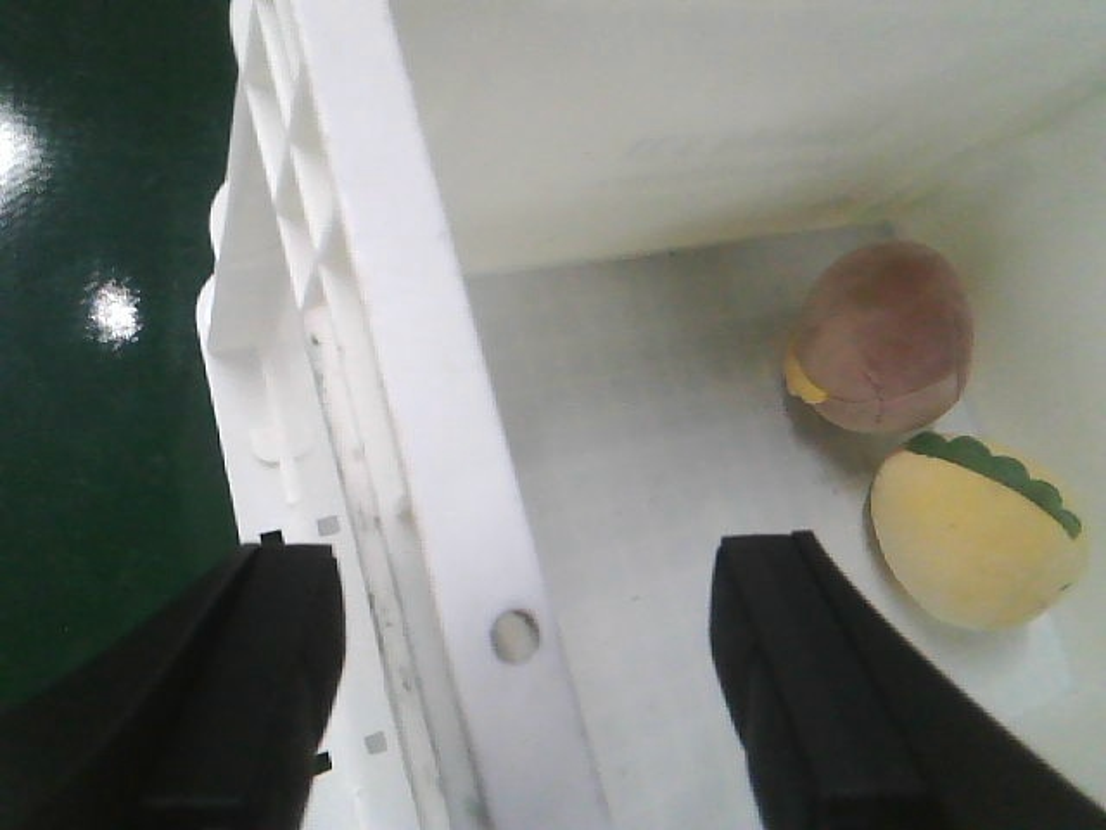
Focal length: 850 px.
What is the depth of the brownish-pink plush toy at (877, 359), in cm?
36.7
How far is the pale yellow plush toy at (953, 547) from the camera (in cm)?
34.7
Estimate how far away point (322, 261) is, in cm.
13.6
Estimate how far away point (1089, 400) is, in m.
0.375
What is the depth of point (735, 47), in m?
0.244
